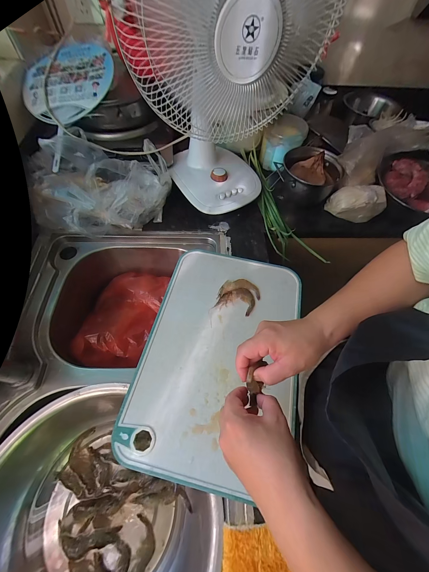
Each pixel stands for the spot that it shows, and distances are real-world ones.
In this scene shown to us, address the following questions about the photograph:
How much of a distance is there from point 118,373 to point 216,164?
53.4 centimetres

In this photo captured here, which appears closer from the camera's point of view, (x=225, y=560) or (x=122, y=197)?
(x=225, y=560)

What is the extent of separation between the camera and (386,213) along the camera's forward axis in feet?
1.923

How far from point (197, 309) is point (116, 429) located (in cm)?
23.4

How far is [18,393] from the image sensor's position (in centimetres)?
38.1

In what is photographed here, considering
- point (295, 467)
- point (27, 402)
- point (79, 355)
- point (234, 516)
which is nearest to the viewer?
point (295, 467)

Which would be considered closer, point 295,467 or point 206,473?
point 295,467

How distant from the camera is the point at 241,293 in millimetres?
467

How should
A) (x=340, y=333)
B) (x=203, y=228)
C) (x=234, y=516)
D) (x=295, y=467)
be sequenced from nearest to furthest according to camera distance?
(x=295, y=467) < (x=340, y=333) < (x=234, y=516) < (x=203, y=228)

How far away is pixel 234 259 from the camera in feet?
1.706

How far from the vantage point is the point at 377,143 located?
0.549 metres

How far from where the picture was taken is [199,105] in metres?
0.371

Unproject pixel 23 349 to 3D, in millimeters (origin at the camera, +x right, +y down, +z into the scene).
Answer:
(-339, 112, 403)

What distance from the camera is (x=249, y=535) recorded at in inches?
11.79

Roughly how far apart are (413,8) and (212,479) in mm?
1328

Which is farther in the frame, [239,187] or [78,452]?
[239,187]

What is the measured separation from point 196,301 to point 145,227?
238 millimetres

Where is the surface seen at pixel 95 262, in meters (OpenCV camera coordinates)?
(-0.290, -0.057, 0.557)

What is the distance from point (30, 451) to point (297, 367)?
42.9 cm

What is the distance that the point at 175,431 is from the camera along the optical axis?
35.5cm

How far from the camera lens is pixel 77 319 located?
0.582 meters

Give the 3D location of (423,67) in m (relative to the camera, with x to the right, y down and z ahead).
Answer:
(0.718, -0.748, 0.780)

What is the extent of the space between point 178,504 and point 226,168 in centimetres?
70.9
